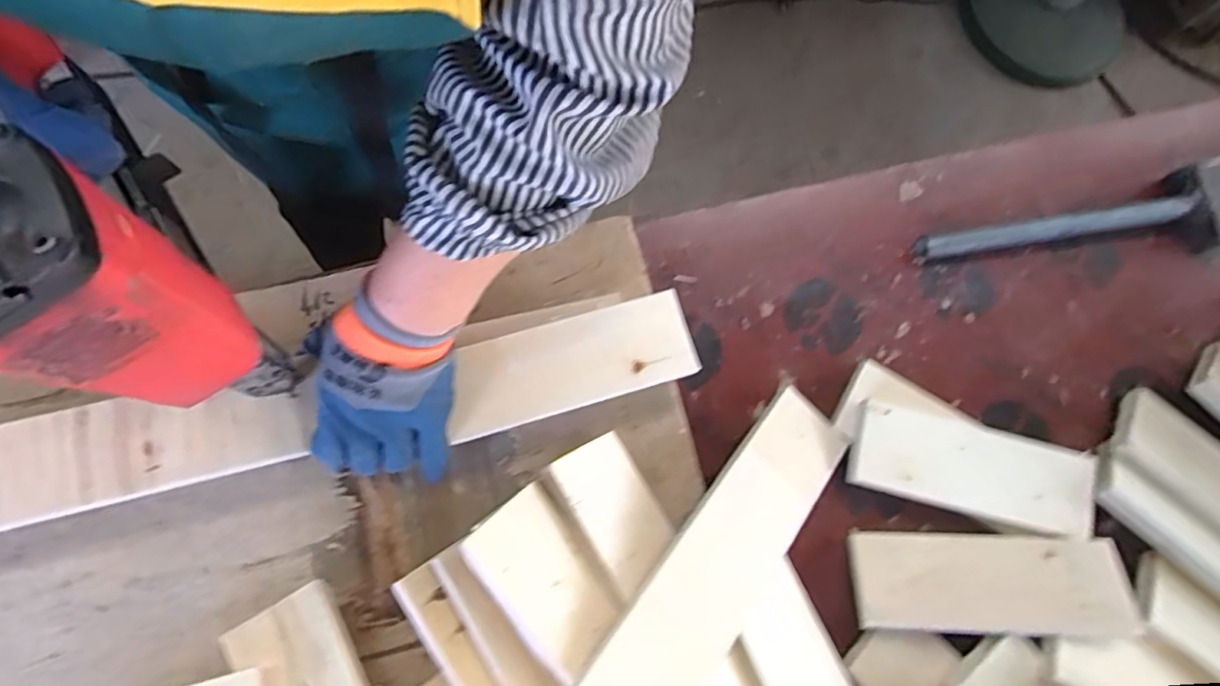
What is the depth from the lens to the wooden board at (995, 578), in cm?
47.9
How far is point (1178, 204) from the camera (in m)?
0.538
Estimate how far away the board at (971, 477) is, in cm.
49.5
